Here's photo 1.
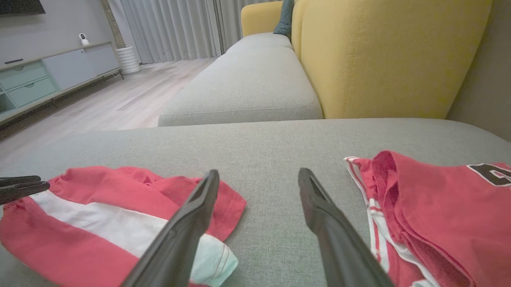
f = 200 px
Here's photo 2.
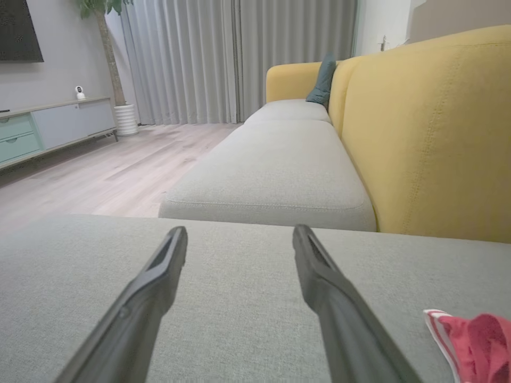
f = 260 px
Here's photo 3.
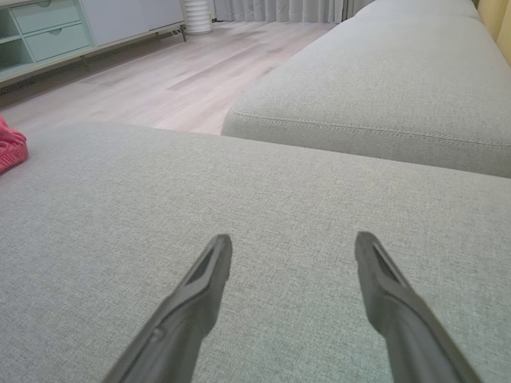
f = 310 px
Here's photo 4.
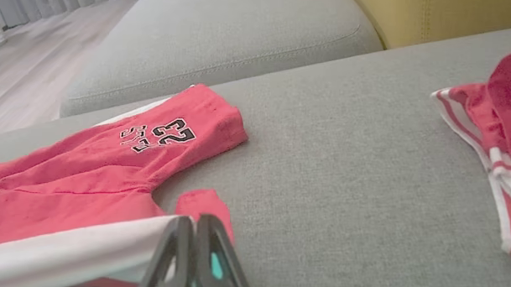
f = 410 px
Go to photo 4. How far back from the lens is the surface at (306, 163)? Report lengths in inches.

11.8 inches

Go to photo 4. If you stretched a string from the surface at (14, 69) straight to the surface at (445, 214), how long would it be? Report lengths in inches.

107.0 inches

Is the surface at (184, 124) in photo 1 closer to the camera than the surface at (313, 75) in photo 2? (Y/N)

Y

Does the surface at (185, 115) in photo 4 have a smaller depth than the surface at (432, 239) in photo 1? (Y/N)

N

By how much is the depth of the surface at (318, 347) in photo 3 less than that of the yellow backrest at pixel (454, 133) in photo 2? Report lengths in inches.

12.0 inches

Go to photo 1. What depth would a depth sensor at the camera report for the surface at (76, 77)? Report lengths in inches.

81.6 inches

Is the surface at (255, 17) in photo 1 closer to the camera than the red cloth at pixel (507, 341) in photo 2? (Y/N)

N

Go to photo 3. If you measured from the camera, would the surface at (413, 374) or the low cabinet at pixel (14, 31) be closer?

the surface at (413, 374)

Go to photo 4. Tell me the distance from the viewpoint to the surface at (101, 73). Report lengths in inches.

28.1 inches

